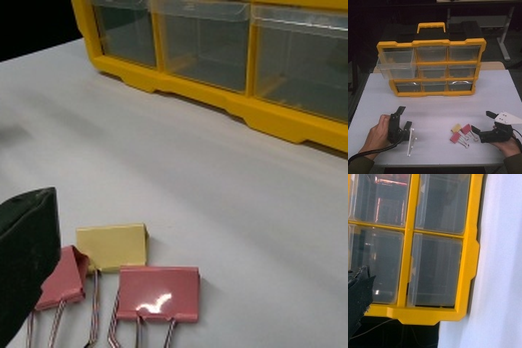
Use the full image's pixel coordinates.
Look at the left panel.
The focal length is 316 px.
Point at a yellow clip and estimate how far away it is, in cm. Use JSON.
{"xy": [112, 245], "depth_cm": 18.6}
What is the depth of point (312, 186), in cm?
23.0
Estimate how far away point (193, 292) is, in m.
0.161
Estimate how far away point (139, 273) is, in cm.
16.7
